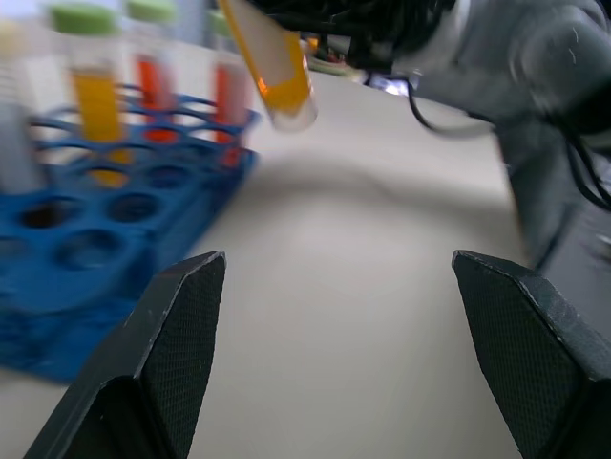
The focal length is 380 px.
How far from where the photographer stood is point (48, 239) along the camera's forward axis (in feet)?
0.551

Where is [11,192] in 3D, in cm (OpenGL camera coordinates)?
(-15.0, 2.0, -18.8)

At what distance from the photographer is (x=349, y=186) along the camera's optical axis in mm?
335

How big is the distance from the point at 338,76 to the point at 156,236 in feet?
1.902

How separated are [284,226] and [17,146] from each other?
6.33 inches

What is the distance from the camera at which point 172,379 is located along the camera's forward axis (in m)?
0.065

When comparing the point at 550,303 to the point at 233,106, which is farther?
the point at 233,106

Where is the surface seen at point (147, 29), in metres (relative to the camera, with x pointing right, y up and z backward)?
(-0.113, 0.144, -0.264)

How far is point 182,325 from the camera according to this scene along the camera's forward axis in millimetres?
71

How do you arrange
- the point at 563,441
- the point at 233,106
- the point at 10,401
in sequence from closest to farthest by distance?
the point at 563,441, the point at 10,401, the point at 233,106

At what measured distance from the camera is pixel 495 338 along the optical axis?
80 millimetres

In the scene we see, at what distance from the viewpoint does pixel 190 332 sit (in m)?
0.074

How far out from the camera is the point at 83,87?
0.226 m

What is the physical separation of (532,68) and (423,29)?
9.3cm

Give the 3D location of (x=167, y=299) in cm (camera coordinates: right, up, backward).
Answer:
(-2.5, -1.2, -6.9)

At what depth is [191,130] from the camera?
28.2cm

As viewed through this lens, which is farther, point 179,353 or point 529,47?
point 529,47

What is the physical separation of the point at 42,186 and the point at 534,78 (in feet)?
1.003

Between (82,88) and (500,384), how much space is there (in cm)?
26.1

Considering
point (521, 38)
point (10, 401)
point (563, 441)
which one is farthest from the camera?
point (521, 38)

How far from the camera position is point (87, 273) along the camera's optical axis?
0.510 feet

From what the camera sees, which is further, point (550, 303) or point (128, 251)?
point (128, 251)
